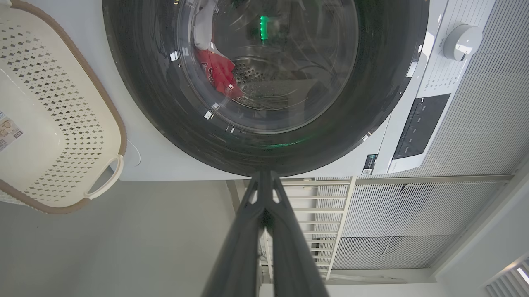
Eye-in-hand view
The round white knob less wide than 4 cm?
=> No.
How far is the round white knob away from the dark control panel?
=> About 16.4 cm.
